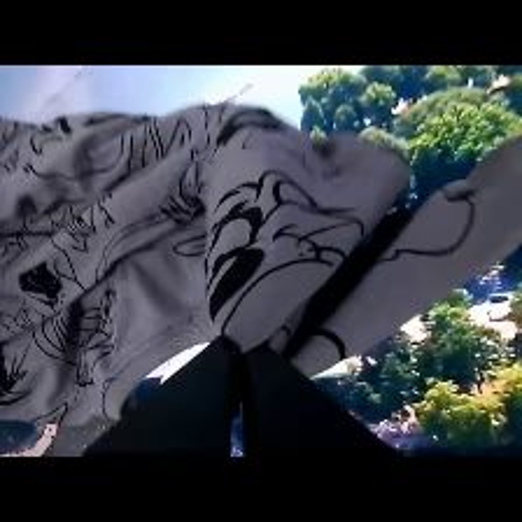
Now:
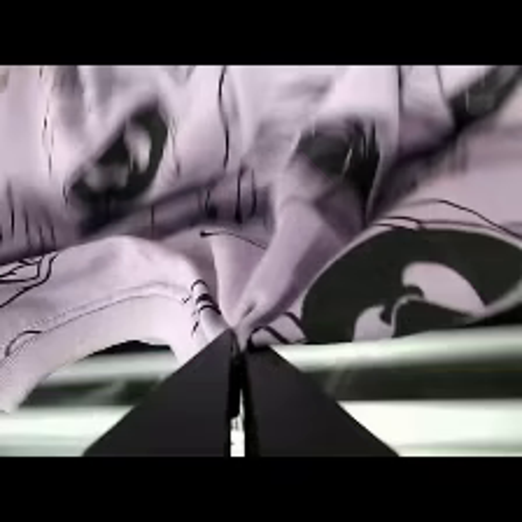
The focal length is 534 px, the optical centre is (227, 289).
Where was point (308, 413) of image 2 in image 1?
on the gripper
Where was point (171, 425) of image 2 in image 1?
on the gripper
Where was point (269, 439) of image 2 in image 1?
on the gripper
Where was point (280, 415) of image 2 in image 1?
on the gripper
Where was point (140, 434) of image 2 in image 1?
on the gripper
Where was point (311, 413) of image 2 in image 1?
on the gripper
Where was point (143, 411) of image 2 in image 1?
on the gripper
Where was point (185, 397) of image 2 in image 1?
on the gripper
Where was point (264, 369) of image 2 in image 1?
on the gripper
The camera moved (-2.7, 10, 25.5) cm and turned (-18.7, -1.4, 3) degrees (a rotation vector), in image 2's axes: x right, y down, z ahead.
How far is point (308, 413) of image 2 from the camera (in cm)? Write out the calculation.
In image 1: it moves with the camera, so can't triangulate
Depth by eye ~ 10.8 cm
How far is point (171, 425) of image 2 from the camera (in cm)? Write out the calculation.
In image 1: it moves with the camera, so can't triangulate
Depth by eye ~ 10.3 cm
